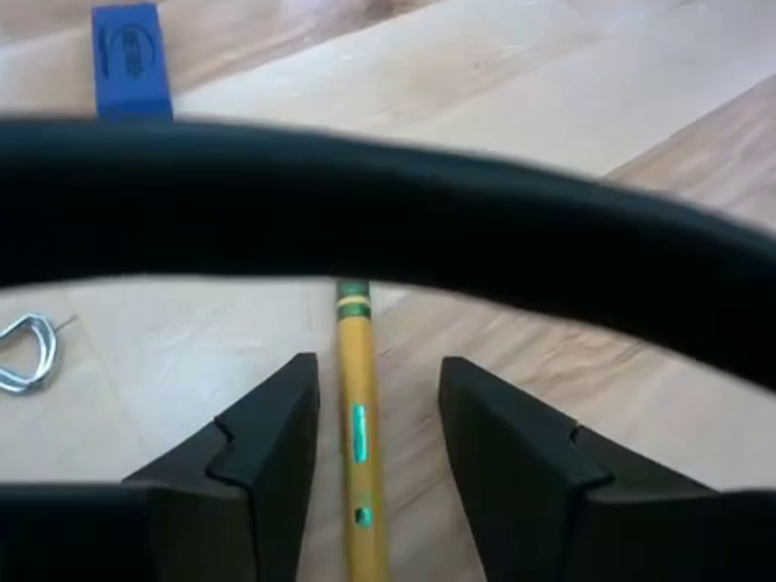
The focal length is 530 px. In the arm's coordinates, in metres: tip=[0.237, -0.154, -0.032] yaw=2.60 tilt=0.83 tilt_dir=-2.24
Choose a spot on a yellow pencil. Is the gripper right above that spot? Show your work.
Yellow pencil: pixel (360, 450)
Spot straight below the gripper: (382, 385)
Offset right in the picture ≈ -0.006 m
Offset up in the picture ≈ -0.014 m
Picture right, in the arm's axes = (cos(yaw), sin(yaw)) = (cos(2.60), sin(2.60)) = (-0.857, 0.516)
Picture up, in the arm's axes = (-sin(yaw), cos(yaw)) = (-0.516, -0.857)
Move = offset right × picture right + offset up × picture up = -0.006 × (-0.857, 0.516) + (-0.014) × (-0.516, -0.857) = (0.012, 0.009) m
Goal = tip + move = (0.237, -0.154) + (0.012, 0.009) = (0.249, -0.145) m
Distance to move = √(0.012² + 0.009²) = 0.015 m
Lined up (within 0.02 m)? 0.015 < 0.02, so yes
